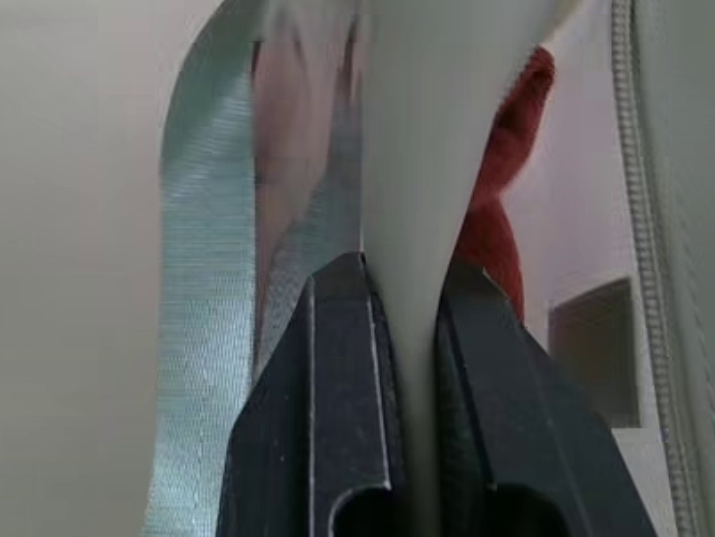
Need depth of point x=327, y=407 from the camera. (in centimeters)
6.2 centimeters
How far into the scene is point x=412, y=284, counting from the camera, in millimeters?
74 millimeters
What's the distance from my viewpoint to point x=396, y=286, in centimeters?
7.5 centimeters
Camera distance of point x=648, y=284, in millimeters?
90 millimeters
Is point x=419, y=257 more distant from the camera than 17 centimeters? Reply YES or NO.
NO
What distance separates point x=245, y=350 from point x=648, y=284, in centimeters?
7.0 centimeters
